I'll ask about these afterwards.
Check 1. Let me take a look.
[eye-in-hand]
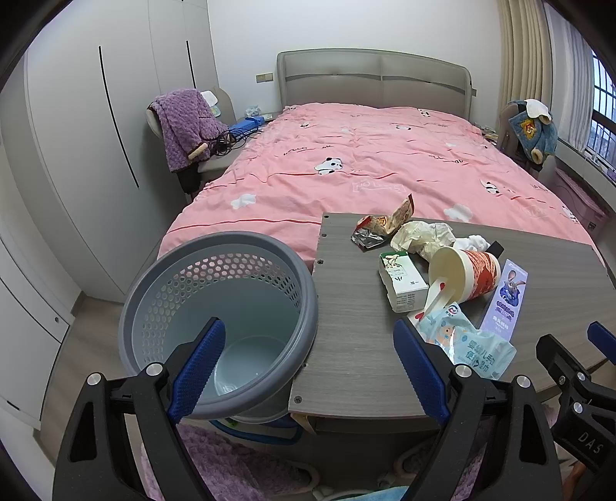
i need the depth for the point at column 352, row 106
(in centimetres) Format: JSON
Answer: {"estimate_cm": 160.1}
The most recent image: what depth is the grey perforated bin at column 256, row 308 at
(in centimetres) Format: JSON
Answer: {"estimate_cm": 42.7}
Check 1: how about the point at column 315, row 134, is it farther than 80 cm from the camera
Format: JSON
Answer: {"estimate": true}
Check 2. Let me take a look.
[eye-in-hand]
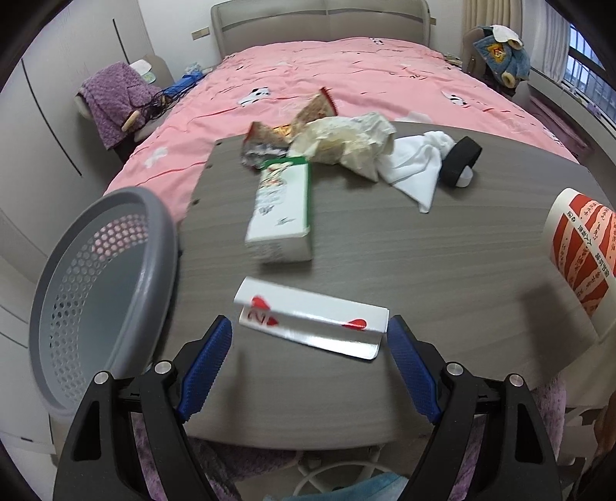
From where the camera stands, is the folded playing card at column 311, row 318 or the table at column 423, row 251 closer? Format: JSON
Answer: {"estimate": "folded playing card"}
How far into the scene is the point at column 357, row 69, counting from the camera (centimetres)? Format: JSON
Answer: {"estimate_cm": 59.7}
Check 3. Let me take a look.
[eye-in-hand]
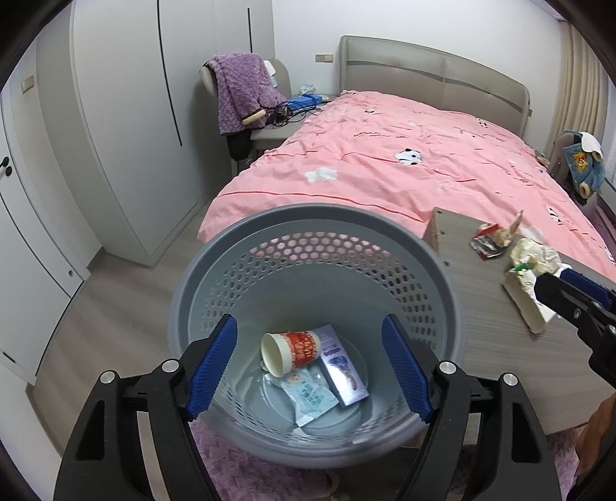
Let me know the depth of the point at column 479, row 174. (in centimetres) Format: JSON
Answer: {"estimate_cm": 55.5}
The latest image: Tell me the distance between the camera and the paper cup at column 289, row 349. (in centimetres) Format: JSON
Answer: {"estimate_cm": 33.7}
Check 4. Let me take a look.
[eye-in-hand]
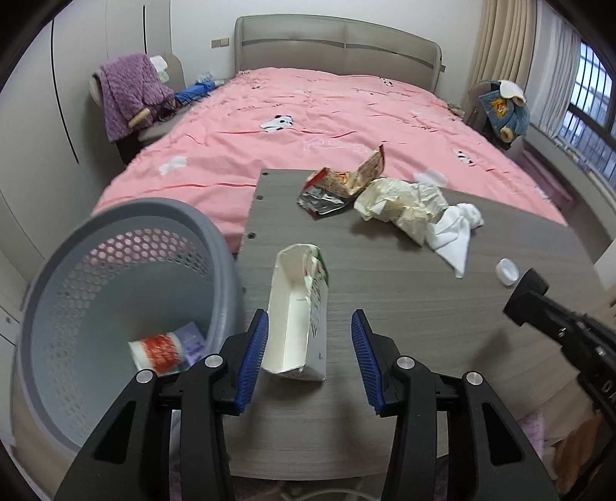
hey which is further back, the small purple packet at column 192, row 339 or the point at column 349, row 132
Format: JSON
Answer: {"estimate": "point at column 349, row 132"}
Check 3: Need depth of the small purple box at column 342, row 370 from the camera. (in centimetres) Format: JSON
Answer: {"estimate_cm": 35.8}
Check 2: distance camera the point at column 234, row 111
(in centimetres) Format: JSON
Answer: {"estimate_cm": 47.3}
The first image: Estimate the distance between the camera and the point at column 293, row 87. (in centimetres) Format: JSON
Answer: {"estimate_cm": 173.6}
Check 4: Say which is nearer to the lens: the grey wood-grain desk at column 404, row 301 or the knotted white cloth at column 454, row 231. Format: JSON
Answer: {"estimate": "grey wood-grain desk"}
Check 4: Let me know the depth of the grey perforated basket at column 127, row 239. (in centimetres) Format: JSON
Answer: {"estimate_cm": 22.4}
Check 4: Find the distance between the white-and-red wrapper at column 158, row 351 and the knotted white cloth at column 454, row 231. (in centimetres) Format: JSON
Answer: {"estimate_cm": 42.5}
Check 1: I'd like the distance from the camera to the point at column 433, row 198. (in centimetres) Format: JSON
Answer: {"estimate_cm": 55.1}
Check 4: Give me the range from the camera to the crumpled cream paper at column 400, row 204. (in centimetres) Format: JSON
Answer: {"estimate_cm": 21.0}
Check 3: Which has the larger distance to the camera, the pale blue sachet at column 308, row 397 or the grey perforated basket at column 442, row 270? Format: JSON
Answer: {"estimate": "pale blue sachet"}
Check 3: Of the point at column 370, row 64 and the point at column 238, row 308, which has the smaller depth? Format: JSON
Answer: {"estimate": "point at column 238, row 308"}
